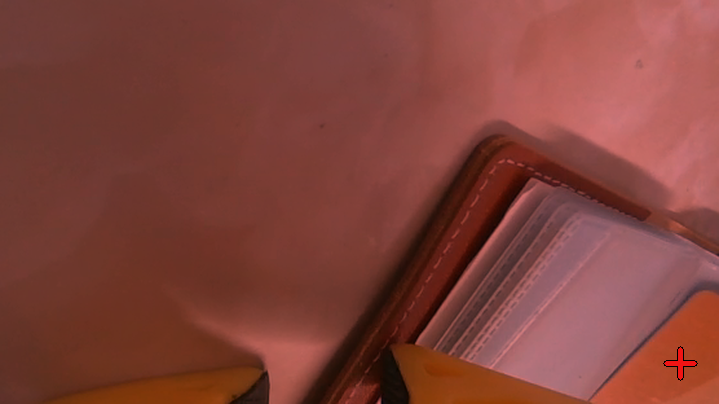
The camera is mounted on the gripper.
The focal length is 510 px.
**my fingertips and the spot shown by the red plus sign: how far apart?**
11.3 cm.

